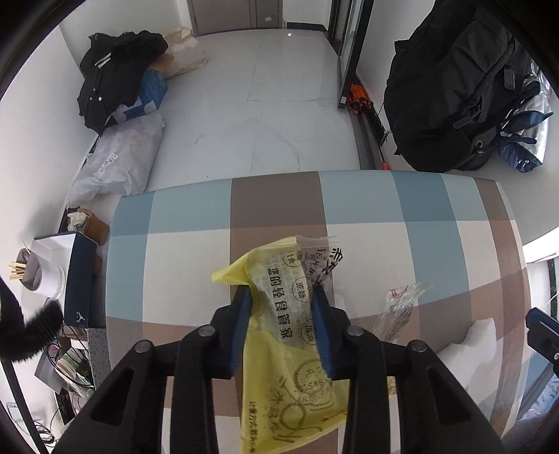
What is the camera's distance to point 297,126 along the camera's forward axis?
74.1cm

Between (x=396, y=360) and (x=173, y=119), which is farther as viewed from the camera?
(x=173, y=119)

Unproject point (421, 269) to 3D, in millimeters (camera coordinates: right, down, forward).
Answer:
(103, 23, 131)

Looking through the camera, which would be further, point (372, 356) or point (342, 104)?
point (342, 104)

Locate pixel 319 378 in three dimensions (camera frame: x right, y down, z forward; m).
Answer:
(0.022, 0.075, 0.096)

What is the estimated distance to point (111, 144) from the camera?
0.57 metres

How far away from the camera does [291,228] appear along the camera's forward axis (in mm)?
138

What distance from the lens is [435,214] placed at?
145 mm

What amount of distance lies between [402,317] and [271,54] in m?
1.50

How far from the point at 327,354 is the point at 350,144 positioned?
794mm

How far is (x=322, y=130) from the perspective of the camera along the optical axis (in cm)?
73.7

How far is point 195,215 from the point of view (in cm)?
14.0

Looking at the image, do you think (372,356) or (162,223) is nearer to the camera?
(372,356)

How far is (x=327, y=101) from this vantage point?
80.5 cm

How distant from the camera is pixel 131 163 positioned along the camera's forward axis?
1.792 feet

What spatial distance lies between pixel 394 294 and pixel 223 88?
110.5 centimetres

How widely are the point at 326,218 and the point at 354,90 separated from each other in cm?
89.2

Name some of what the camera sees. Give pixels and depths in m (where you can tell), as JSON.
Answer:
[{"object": "yellow wrapper", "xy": [279, 335], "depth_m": 0.104}, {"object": "checked tablecloth", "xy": [384, 244], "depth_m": 0.136}, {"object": "clear crumpled wrapper", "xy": [398, 307]}]
